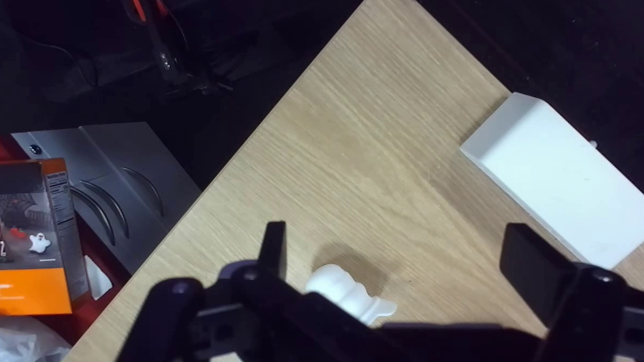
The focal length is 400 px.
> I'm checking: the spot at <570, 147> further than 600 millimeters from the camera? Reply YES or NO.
NO
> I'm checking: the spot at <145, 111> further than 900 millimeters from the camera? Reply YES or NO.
YES
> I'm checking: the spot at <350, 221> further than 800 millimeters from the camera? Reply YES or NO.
NO
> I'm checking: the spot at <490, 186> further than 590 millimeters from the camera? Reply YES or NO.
NO
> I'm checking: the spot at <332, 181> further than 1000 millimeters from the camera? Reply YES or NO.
NO
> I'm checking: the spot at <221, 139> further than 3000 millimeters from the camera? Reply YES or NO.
NO
